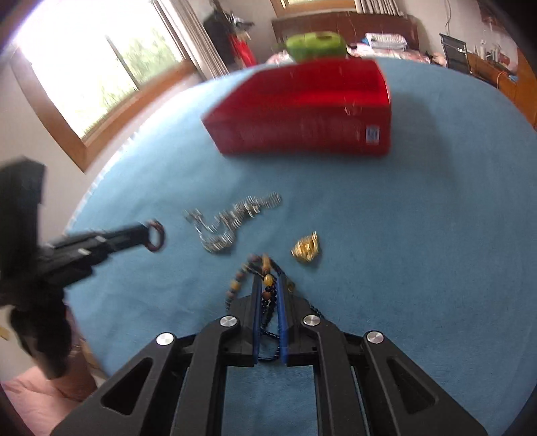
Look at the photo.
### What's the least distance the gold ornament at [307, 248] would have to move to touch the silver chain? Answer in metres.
approximately 0.051 metres

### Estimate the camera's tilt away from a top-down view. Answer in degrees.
approximately 39°

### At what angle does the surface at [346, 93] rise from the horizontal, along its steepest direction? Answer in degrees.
approximately 3°

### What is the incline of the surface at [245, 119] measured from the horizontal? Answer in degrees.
approximately 88°

